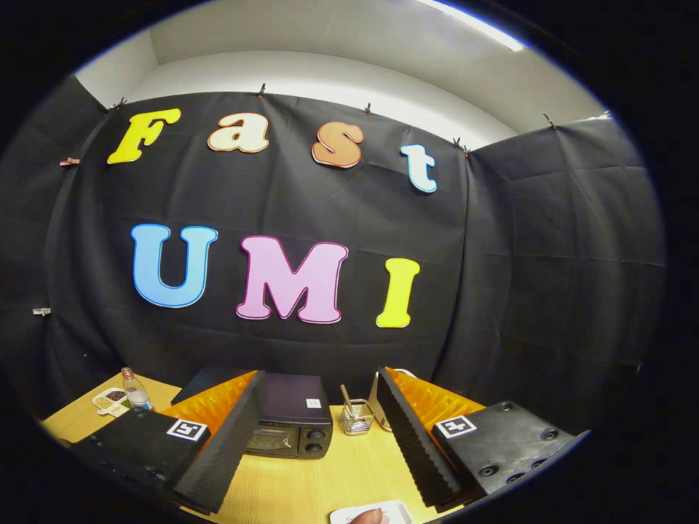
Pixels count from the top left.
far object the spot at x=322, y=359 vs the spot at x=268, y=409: The spot at x=322, y=359
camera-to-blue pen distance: Not in this picture
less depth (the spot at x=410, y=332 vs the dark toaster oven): The dark toaster oven
